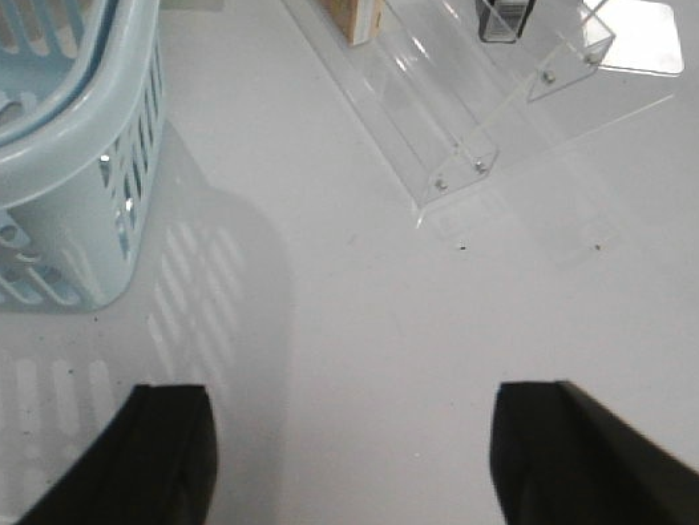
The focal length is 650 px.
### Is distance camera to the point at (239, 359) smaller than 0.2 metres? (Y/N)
N

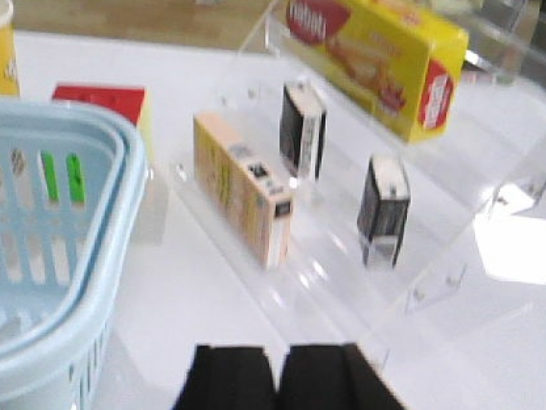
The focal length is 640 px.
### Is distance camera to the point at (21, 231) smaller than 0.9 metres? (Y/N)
Y

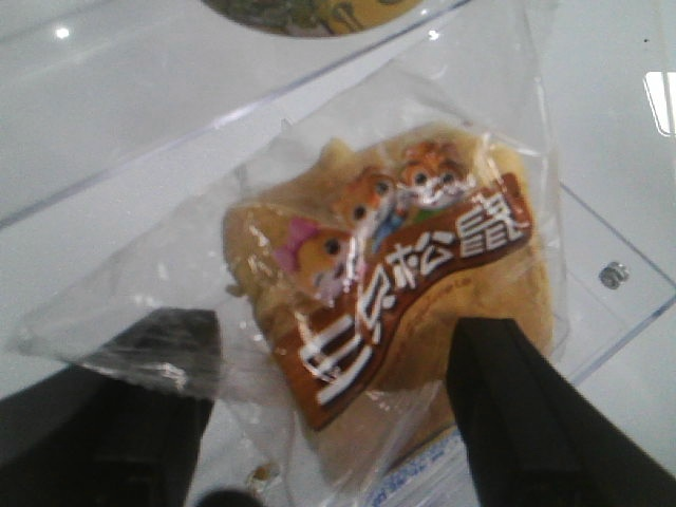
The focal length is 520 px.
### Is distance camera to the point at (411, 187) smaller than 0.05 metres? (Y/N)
N

